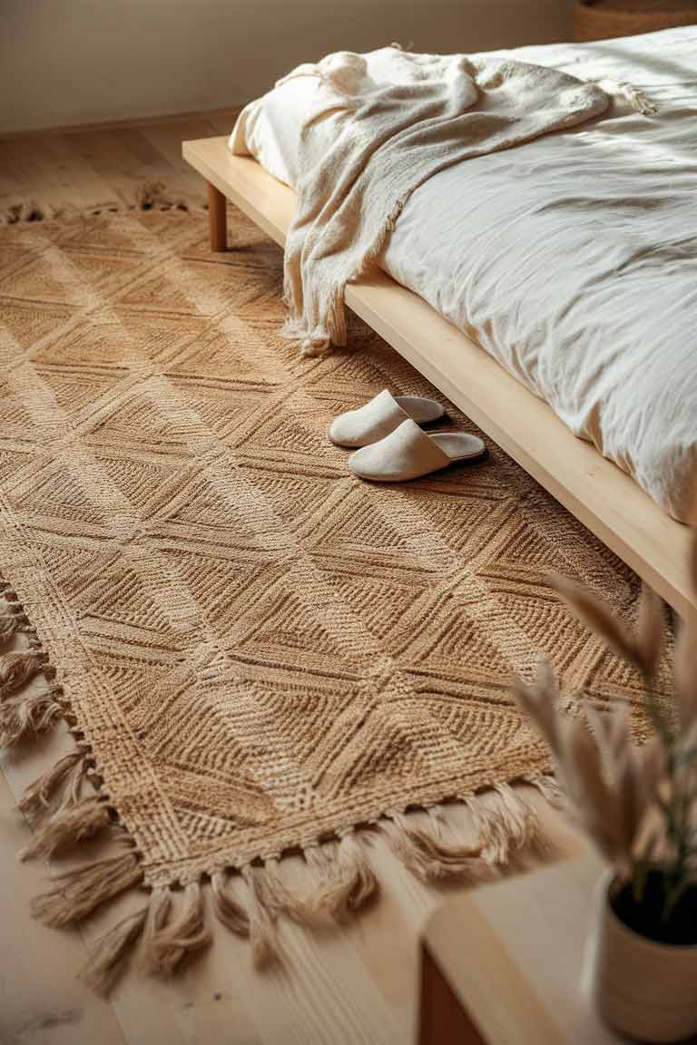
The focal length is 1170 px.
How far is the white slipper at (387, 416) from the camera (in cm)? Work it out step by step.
Edges: (328, 438), (438, 402)
Physical size across the line of sight ≈ 21.6 cm
Size in the image = √((438 − 328)² + (438 − 402)²) = 116 px
Depth = focal length × physical size / size in the image = 1170 × 21.6 / 116 = 217.9 cm
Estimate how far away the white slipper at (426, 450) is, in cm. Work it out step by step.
Edges: (356, 476), (475, 435)
Physical size across the line of sight ≈ 22.5 cm
Size in the image = √((475 − 356)² + (476 − 435)²) = 126 px
Depth = focal length × physical size / size in the image = 1170 × 22.5 / 126 = 208.9 cm
